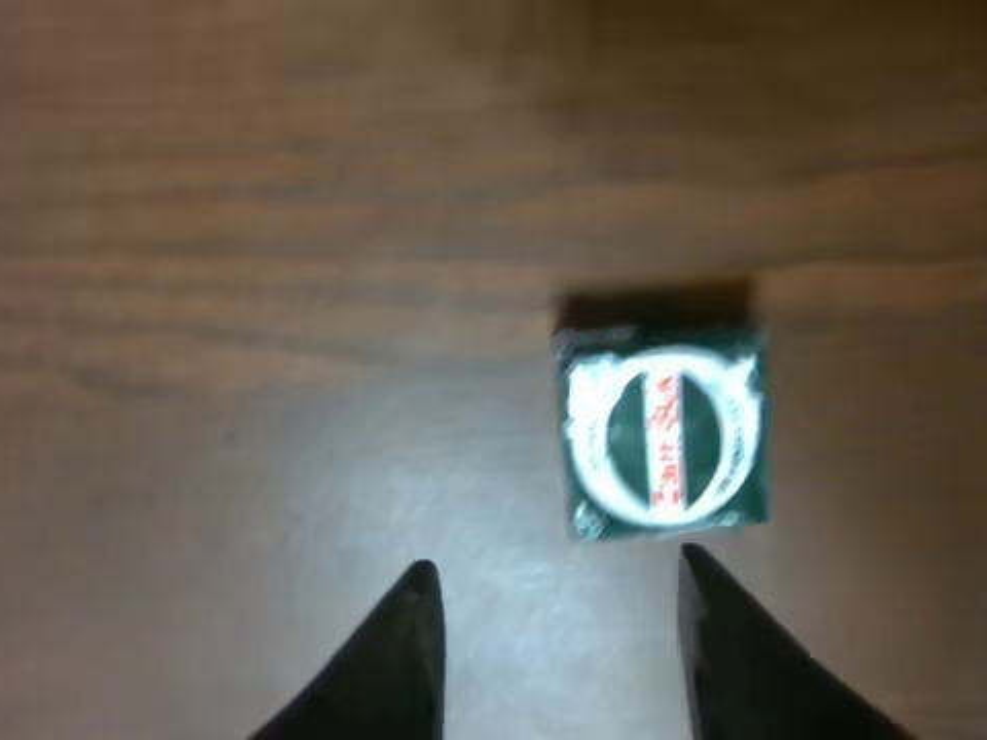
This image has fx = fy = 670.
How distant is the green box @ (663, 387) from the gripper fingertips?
110 mm.

